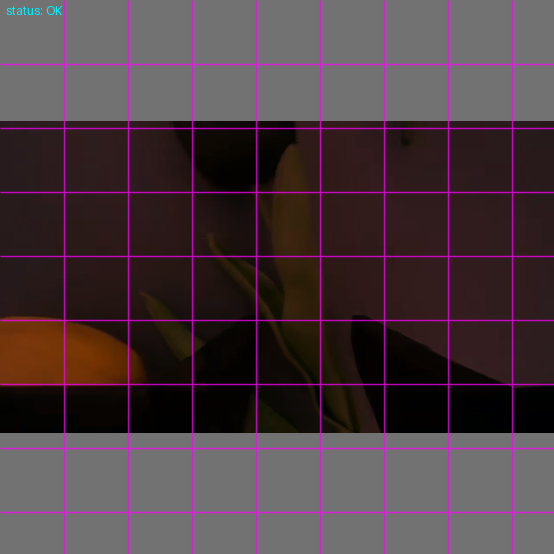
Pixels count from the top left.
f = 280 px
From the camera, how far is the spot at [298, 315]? 9.1cm
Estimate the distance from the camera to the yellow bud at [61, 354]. 6.0cm
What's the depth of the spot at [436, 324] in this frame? 11.7cm
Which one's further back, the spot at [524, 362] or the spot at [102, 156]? the spot at [524, 362]
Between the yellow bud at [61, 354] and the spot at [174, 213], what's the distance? 5.1cm
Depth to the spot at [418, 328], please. 11.5cm
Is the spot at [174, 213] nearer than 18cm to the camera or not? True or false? true
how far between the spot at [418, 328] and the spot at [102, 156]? 13.0cm
